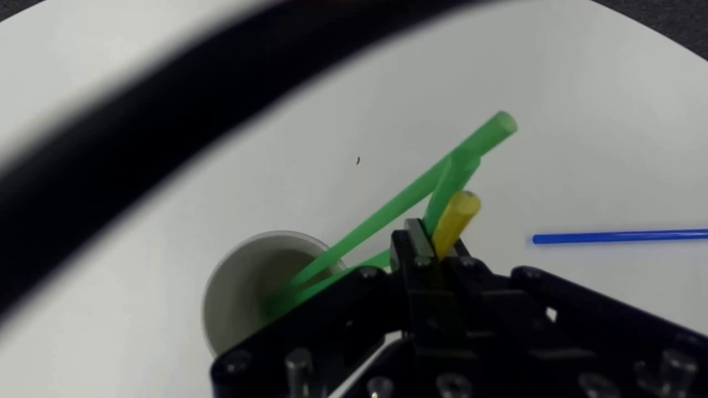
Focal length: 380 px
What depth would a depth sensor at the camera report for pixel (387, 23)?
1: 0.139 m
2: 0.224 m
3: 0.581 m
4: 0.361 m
4
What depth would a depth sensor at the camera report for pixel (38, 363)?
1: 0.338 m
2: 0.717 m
1
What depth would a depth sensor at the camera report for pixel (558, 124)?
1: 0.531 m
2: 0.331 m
2
